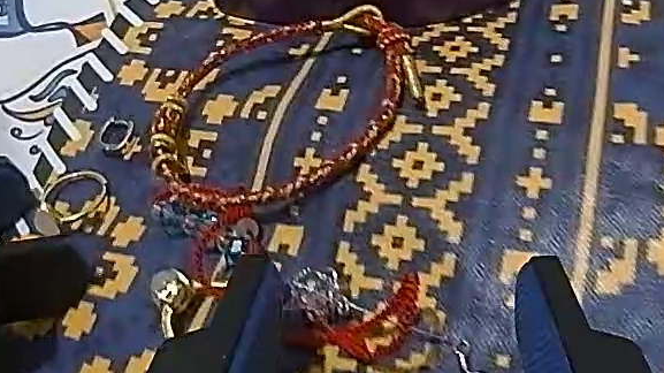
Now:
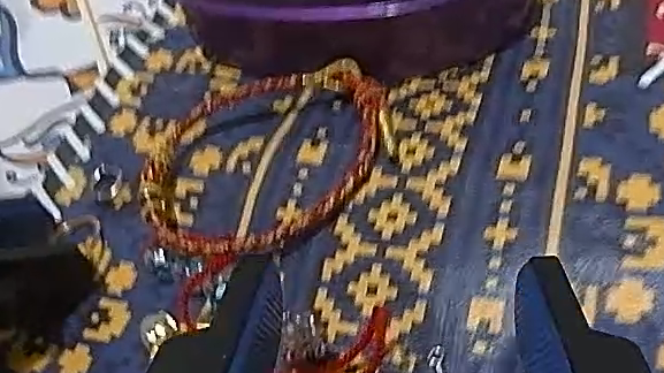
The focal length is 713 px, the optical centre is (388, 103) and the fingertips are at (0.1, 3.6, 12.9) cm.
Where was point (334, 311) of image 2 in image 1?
[358, 265]
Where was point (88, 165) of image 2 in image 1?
[95, 116]
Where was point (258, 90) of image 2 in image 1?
[274, 36]
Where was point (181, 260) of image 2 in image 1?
[193, 213]
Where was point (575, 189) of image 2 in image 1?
[612, 134]
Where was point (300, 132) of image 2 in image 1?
[319, 79]
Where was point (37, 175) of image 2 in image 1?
[42, 129]
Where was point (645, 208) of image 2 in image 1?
out of view
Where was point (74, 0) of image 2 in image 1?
out of view
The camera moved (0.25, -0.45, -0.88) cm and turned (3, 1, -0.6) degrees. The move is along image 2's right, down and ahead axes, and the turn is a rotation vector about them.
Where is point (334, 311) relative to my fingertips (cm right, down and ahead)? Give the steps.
In image 1: (358, 265)
Lens distortion: small
With the camera's turn undone = (358, 265) rotated by (-3, -1, 0.6) degrees = (343, 305)
Shift in x = 343 − 334 = 9 px, too small to triangulate
Estimated depth ≈ 14.6 cm
Right of the camera = (x − centre x) × depth ÷ focal length = (334 − 388) × 14.6 ÷ 713 = -1.1 cm
Down from the camera = (y − centre y) × depth ÷ focal length = (311 − 103) × 14.6 ÷ 713 = 4.3 cm
Offset = (right, down, depth) − fingertips = (-1.1, 4.3, 14.6) − (0.1, 3.6, 12.9) = (-1.2, 0.7, 1.7) cm
Would closing now pinch that exact spot? maybe
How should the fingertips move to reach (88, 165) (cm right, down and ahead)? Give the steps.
In image 1: (95, 116)
Lens distortion: too large to triangulate
Estimated depth ≈ 18.9 cm
Right of the camera ≈ -8.5 cm
Down from the camera ≈ 1.7 cm
Offset = (right, down, depth) − fingertips = (-8.5, 1.7, 18.9) − (0.1, 3.6, 12.9) = (-8.6, -1.9, 6.0) cm
Would closing now pinch that exact spot? no
